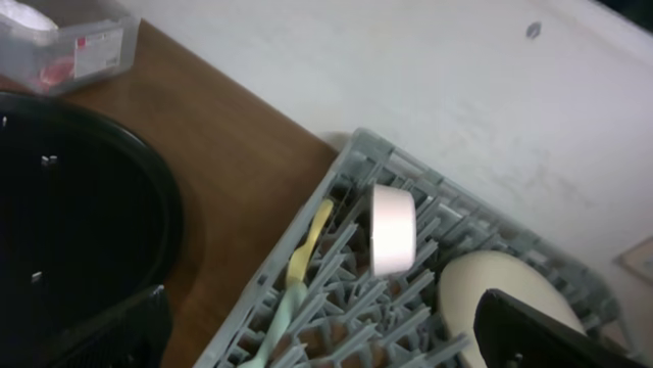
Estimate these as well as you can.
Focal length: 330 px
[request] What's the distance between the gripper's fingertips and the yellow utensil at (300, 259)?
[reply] About 0.315 metres.
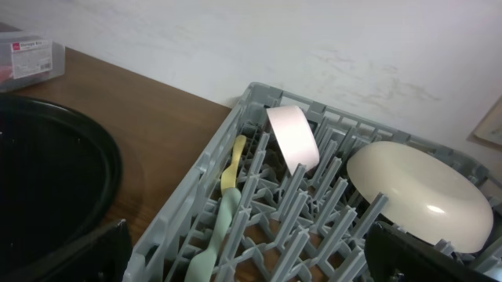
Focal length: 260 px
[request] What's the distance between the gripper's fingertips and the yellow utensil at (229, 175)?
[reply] About 0.269 metres.
